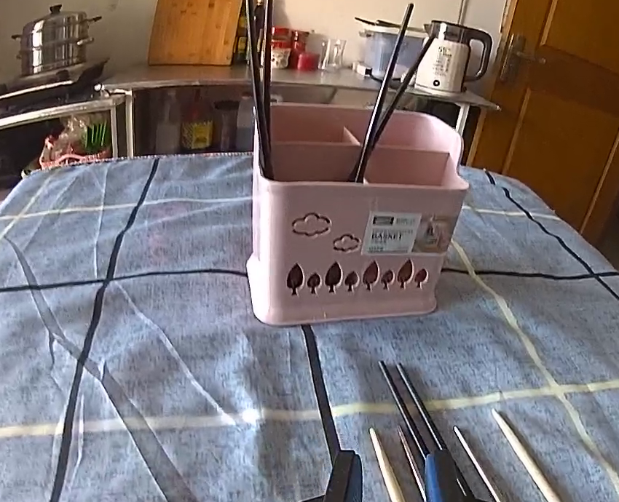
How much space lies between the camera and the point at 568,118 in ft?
4.758

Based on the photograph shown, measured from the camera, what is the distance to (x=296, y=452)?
0.753ft

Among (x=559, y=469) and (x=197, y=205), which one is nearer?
(x=559, y=469)

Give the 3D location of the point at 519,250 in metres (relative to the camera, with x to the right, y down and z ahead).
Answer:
(0.228, -0.007, 0.456)

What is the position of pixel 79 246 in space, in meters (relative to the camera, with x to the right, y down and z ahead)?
(-0.229, -0.016, 0.405)

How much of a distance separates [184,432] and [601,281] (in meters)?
0.441

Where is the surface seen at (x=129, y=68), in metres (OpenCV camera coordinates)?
(-0.663, -0.681, 1.437)

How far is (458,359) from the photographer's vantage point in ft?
0.993

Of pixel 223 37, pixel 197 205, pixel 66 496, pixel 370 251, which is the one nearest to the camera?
pixel 66 496

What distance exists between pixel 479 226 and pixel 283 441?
0.365 m

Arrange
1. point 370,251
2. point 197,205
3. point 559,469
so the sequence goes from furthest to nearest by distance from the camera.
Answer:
point 197,205 > point 370,251 > point 559,469

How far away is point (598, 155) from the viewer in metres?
1.541

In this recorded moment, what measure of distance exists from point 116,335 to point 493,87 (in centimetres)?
144.6

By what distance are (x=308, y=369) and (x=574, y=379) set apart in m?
0.202

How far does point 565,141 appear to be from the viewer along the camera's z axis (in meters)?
1.503

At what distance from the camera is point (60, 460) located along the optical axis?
20.9cm

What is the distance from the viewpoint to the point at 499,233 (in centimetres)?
48.7

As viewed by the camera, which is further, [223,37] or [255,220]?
[223,37]

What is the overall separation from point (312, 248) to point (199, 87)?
4.510 feet

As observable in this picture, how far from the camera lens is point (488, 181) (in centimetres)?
64.1

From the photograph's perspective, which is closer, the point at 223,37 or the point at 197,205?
the point at 197,205

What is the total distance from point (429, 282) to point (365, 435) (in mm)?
145

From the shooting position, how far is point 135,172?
1.861ft
